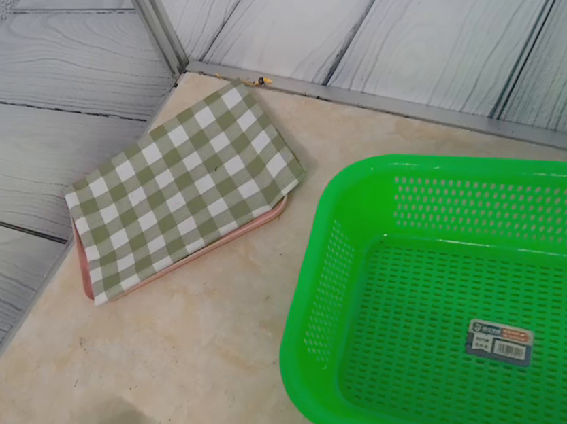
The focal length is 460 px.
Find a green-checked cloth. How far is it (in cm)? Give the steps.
Location: (187, 185)
Edges: (84, 247), (276, 130)
Size in pixels = sqrt((276 - 84)^2 + (247 - 130)^2) = 225 px
Real size ≈ 30.8 cm
Depth = focal length * real size / size in pixels = 460 * 30.8 / 225 = 63.0 cm
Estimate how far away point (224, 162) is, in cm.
63.4
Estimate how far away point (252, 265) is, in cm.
56.7
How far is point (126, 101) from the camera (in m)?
0.75
